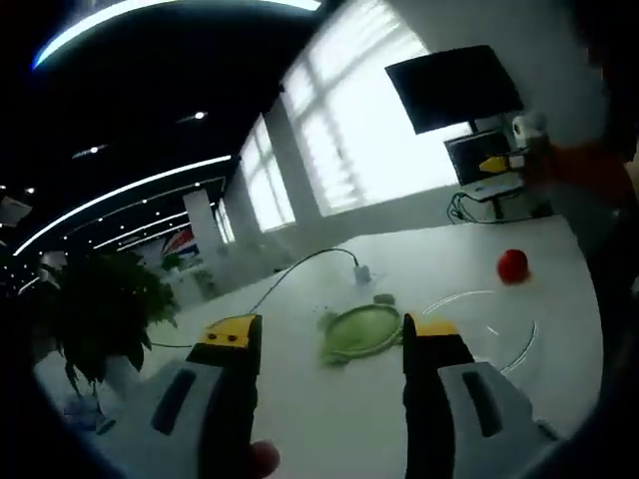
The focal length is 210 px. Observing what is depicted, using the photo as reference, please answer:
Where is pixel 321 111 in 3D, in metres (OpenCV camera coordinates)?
(-0.044, -1.176, 1.900)

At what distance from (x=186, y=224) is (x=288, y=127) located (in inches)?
168.78

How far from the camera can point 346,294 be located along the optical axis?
54.6 centimetres

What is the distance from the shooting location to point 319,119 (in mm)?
1964

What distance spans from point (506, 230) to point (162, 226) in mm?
6348

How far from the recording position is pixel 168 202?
4.430 m

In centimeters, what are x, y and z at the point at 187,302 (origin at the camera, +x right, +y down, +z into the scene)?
(-186.9, 100.8, 225.6)

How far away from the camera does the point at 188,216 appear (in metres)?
4.639

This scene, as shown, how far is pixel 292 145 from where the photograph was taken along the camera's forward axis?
2464mm

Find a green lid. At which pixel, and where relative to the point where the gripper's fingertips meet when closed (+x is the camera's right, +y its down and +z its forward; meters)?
(360, 333), offset (0.066, 0.143, 0.224)

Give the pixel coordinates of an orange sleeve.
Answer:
(589,171)

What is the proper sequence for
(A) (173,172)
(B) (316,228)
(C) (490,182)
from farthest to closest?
(A) (173,172), (B) (316,228), (C) (490,182)

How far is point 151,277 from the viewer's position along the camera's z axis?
0.904 ft

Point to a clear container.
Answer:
(489, 324)

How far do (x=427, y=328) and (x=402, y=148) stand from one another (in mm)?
1524

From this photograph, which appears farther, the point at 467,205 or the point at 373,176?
the point at 373,176

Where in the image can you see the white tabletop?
(301, 418)

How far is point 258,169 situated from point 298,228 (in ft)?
4.920

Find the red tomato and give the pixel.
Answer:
(512, 266)

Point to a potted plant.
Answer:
(100,309)

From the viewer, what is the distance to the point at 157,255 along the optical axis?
13.345 feet

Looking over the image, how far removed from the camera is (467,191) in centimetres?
76.0

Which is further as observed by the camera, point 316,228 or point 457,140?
point 316,228
